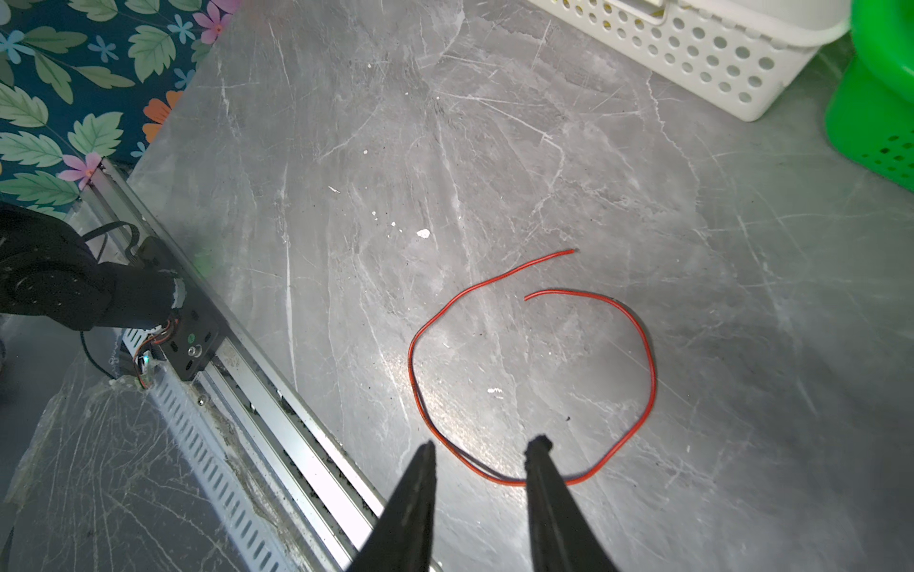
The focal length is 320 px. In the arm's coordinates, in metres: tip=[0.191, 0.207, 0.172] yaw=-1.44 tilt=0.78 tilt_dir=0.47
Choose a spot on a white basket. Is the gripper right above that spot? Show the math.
White basket: at (734, 66)
Where the gripper would land: (539, 406)
Offset right in the picture ≈ 0.141 m
Offset up in the picture ≈ 0.206 m
Picture right, in the arm's axes = (cos(yaw), sin(yaw)) = (cos(-1.44), sin(-1.44)) = (0.130, -0.991)
Picture up, in the arm's axes = (-sin(yaw), cos(yaw)) = (0.991, 0.130)
Move = offset right × picture right + offset up × picture up = 0.141 × (0.130, -0.991) + 0.206 × (0.991, 0.130) = (0.222, -0.113) m
New position = tip + move = (0.191, 0.207) + (0.222, -0.113) = (0.413, 0.094) m
Distance to move = √(0.222² + (-0.113)²) = 0.249 m
Lined up (within 0.02 m)? 0.249 ≥ 0.02, so no
